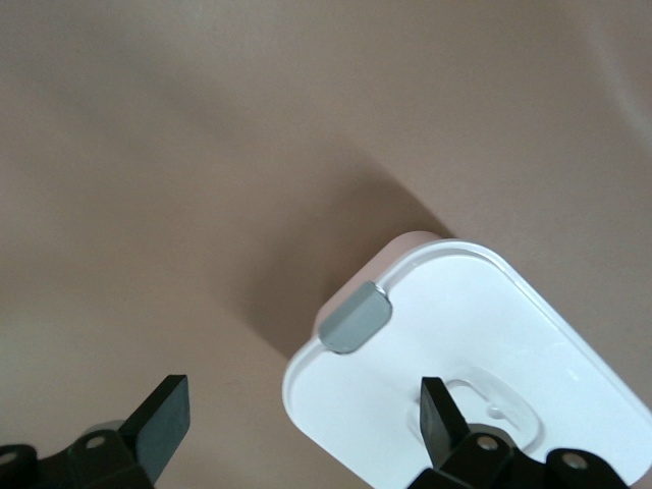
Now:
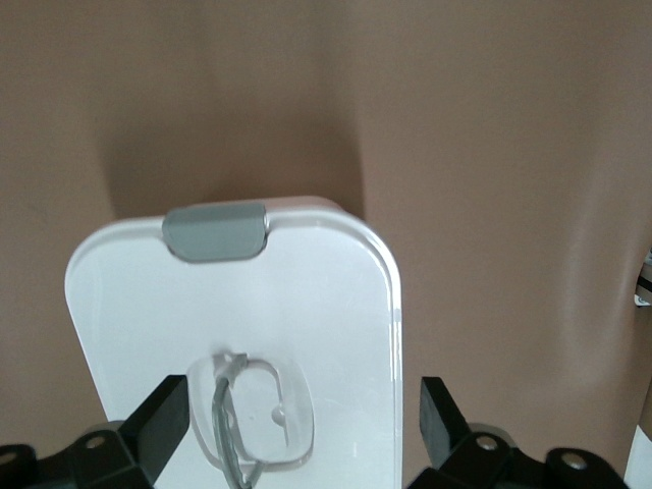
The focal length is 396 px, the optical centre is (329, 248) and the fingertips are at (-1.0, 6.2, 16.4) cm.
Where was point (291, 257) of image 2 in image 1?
[414, 299]
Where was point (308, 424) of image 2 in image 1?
[520, 403]
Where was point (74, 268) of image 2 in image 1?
[291, 405]
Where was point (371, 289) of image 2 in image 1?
[485, 279]
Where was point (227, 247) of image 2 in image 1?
[369, 324]
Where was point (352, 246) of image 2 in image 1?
[448, 261]
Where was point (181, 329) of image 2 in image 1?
[381, 398]
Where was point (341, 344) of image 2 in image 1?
[496, 330]
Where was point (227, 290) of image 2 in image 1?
[391, 352]
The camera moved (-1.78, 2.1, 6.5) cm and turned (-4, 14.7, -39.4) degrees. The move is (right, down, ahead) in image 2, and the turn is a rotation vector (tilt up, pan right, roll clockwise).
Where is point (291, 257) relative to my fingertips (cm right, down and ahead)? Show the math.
Same point in image 1: (414, 299)
Lens distortion: small
With the camera's turn undone = (414, 299) rotated by (4, -14.7, 39.4) degrees = (277, 281)
Parallax in y = 281 - 257 = 24 px
Pixels from centre = 281 - 248 = 33 px
Depth = (focal length × move down - pixels from centre × move ahead) / parallax = (396 × 2.1 - 33 × 6.5) / 24 = (831.6 - 214.5) / 24 = 617.1 / 24 = 25.7 cm
Right of the camera = (x - centre x) × depth / focal length = (291 - 329) × 25.7 / 396 = -2.5 cm
Down from the camera = (y - centre y) × depth / focal length = (257 - 248) × 25.7 / 396 = 0.6 cm
Offset = (right, down, depth) - fingertips = (-2.5, 0.6, 25.7) - (-1.0, 6.2, 16.4) = (-1.5, -5.6, 9.3) cm
If I closed now, would that point be between the fingertips? no
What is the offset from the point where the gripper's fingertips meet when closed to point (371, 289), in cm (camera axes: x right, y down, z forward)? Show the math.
Same point in image 1: (485, 279)
Lens distortion: small
With the camera's turn undone = (485, 279) rotated by (4, -14.7, 39.4) degrees = (341, 306)
Parallax in x = 341 - 371 = -30 px
Pixels from centre = 341 - 329 = 12 px
Depth = (focal length × move right - pixels from centre × move ahead) / parallax = (396 × (-1.78) - 12 × 6.5) / (-30) = (-704.88 - 78) / (-30) = -782.88 / (-30) = 26.1 cm
Right of the camera = (x - centre x) × depth / focal length = (371 - 329) × 26.1 / 396 = 2.8 cm
Down from the camera = (y - centre y) × depth / focal length = (289 - 248) × 26.1 / 396 = 2.7 cm
Offset = (right, down, depth) - fingertips = (2.8, 2.7, 26.1) - (-1.0, 6.2, 16.4) = (3.8, -3.5, 9.7) cm
If I closed now, would that point be between the fingertips? no
